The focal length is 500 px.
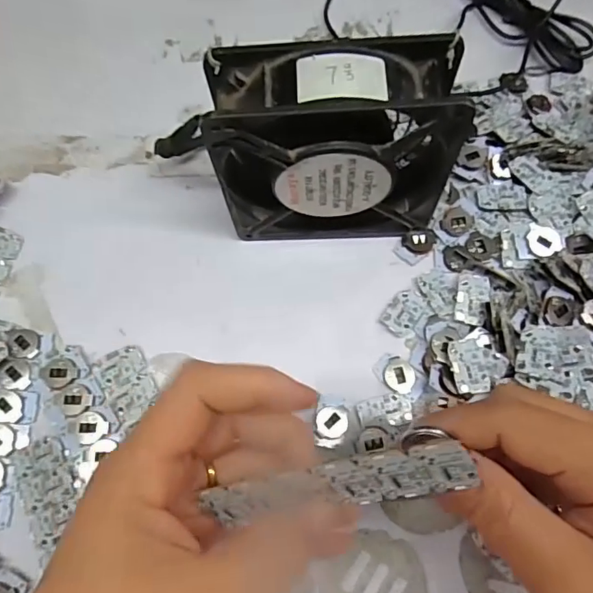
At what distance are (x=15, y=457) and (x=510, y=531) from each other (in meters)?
0.250

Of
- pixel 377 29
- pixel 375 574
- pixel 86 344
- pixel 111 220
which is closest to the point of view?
pixel 375 574

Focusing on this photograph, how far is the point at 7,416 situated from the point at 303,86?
237mm

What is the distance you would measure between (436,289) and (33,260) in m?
0.255

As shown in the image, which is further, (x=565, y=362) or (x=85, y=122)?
(x=85, y=122)

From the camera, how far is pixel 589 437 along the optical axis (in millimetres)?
165

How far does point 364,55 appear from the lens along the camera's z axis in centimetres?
22.3

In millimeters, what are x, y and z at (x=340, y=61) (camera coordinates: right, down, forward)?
(19, -103, 219)

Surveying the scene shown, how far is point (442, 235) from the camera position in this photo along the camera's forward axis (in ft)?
1.040

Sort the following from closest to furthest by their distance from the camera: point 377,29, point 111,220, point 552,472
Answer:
point 552,472
point 111,220
point 377,29

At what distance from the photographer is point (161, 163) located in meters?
0.342

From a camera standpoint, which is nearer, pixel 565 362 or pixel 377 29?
pixel 565 362

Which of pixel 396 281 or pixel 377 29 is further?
pixel 377 29

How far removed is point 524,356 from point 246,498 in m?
0.165

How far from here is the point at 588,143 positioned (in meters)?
0.323

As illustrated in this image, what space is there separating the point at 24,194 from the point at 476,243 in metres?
0.296

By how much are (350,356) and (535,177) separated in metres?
0.168

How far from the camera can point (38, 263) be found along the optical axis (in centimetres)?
31.7

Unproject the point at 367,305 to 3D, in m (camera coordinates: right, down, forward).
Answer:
(0.044, 0.005, 0.310)

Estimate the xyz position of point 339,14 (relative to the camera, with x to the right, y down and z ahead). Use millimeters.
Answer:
(34, -220, 389)

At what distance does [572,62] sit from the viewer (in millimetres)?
366

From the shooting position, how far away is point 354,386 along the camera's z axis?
0.291m

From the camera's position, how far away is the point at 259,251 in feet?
1.042
